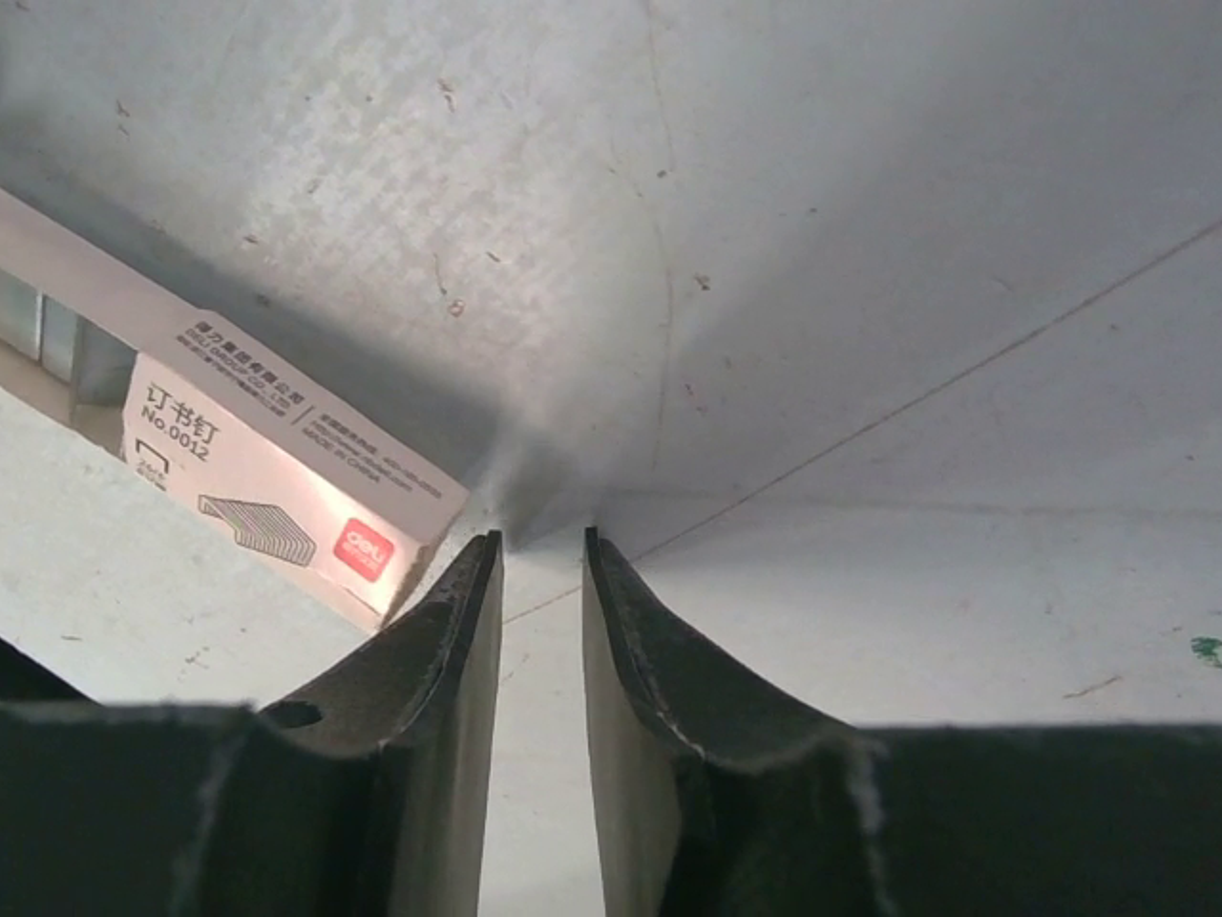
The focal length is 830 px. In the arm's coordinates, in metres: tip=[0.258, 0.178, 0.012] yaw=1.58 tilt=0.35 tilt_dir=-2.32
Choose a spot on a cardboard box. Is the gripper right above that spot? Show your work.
Cardboard box: at (281, 467)
Where the gripper would land: (544, 540)
Error right in the image ≈ -0.036 m
Error up in the image ≈ 0.026 m
Image right, in the arm's axes = (cos(yaw), sin(yaw)) = (cos(1.58), sin(1.58)) = (-0.009, 1.000)
Image up, in the arm's axes = (-sin(yaw), cos(yaw)) = (-1.000, -0.009)
Move = error right × image right + error up × image up = -0.036 × (-0.009, 1.000) + 0.026 × (-1.000, -0.009) = (-0.026, -0.036) m
Goal = tip + move = (0.258, 0.178) + (-0.026, -0.036) = (0.232, 0.142) m
Distance to move = √((-0.026)² + (-0.036)²) = 0.044 m
Lined up (within 0.02 m)? 0.044 ≥ 0.02, so no
